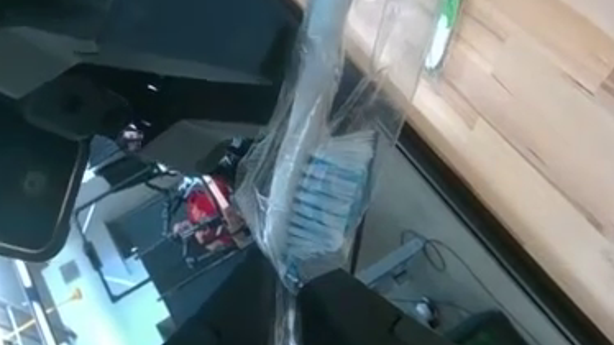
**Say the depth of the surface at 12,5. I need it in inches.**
4.1

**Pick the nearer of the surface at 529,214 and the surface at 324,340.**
surface at 324,340

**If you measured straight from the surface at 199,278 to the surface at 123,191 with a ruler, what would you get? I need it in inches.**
35.1

